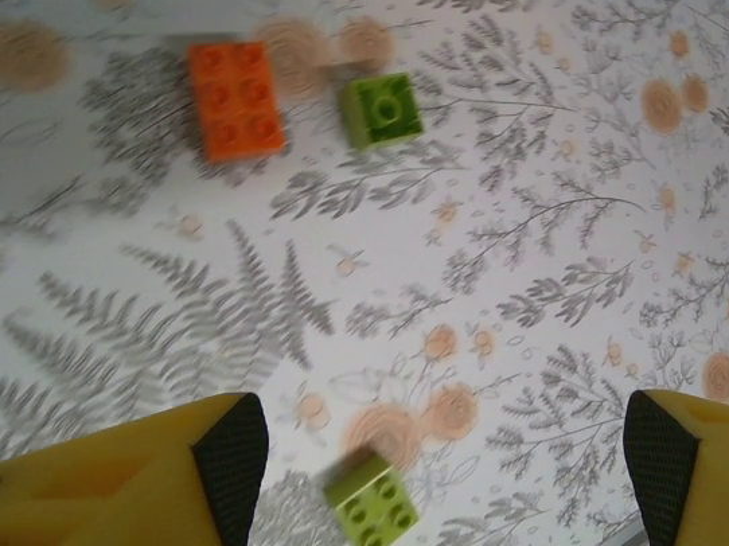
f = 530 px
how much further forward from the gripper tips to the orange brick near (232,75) approximately 15.8 cm
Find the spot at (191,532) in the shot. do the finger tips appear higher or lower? higher
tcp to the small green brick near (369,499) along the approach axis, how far approximately 8.8 cm
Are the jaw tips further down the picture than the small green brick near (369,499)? no
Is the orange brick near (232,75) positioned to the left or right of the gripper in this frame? left
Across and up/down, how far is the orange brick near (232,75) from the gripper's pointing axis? left 8.9 cm, then up 3.2 cm
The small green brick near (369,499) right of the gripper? no
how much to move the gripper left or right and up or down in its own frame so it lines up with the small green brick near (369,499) left 3.2 cm, then down 14.3 cm
